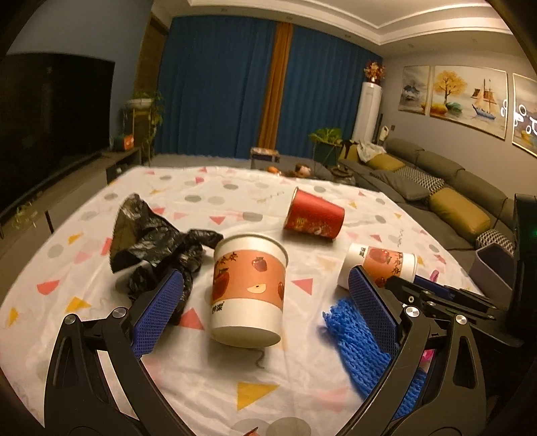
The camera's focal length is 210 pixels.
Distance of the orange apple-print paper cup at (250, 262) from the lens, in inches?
approx. 5.9 in
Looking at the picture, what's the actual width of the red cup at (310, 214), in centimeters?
approx. 5.4 cm
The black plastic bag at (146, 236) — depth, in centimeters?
approx. 15.2 cm
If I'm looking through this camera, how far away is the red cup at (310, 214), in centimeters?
approx. 28.2 cm
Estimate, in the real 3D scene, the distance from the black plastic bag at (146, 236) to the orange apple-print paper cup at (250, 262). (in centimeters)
approx. 9.2 cm
